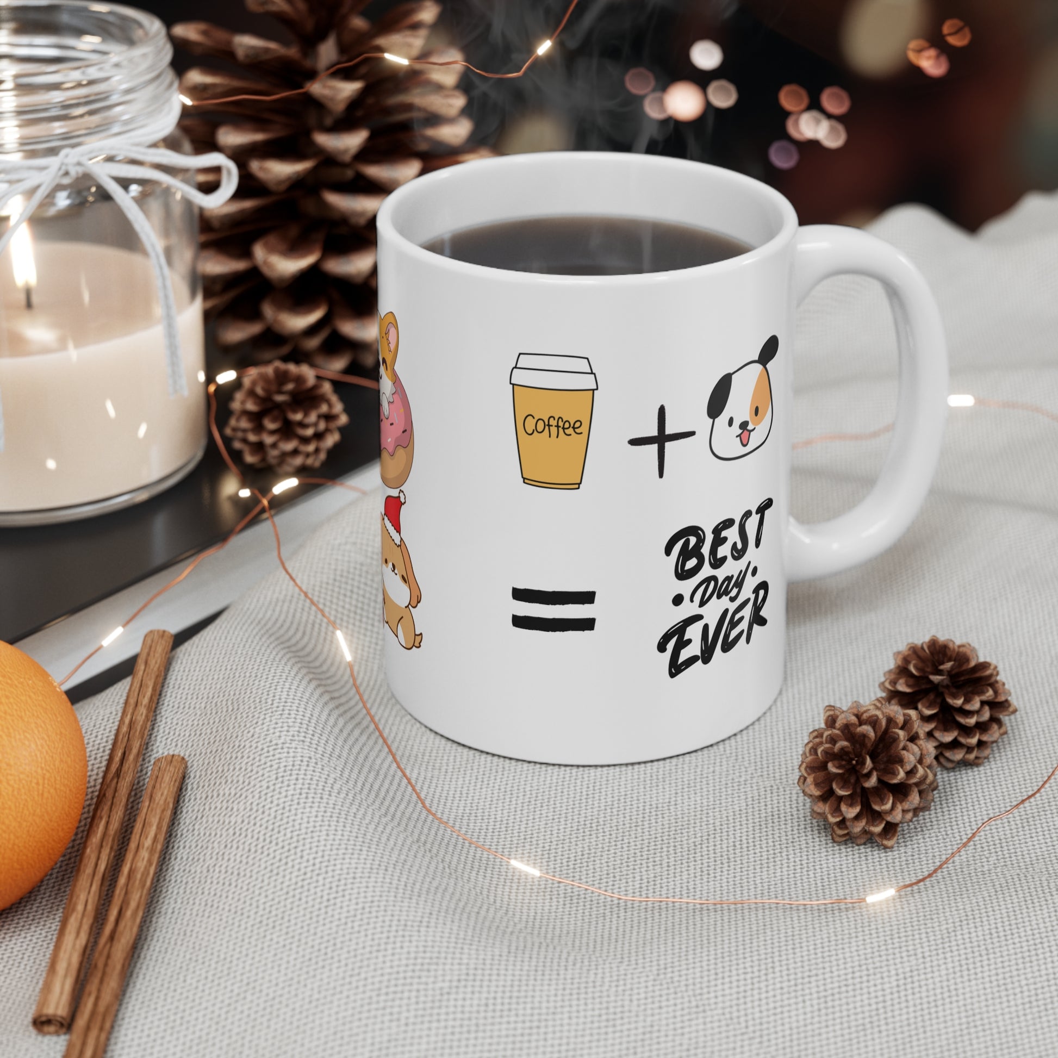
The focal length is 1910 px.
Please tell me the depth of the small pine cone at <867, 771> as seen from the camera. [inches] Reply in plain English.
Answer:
In camera coordinates, the small pine cone at <867, 771> has a depth of 14.1 inches.
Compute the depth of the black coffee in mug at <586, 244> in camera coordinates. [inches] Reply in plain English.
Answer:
The black coffee in mug at <586, 244> is at a depth of 15.4 inches.
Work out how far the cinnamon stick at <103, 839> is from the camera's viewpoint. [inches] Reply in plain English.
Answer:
From the viewpoint of this photo, the cinnamon stick at <103, 839> is 13.9 inches away.
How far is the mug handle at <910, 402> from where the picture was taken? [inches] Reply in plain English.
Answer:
The distance from the camera to the mug handle at <910, 402> is 15.5 inches.
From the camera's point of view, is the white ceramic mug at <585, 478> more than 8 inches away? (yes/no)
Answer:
Yes
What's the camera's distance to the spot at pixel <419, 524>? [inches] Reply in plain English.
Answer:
The distance between the lens and the spot at pixel <419, 524> is 14.5 inches.
